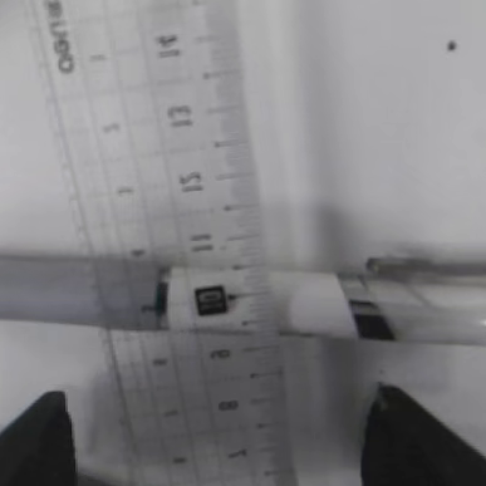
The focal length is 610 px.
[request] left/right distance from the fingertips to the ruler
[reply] 12 millimeters to the left
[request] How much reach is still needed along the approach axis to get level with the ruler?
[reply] 6 millimeters
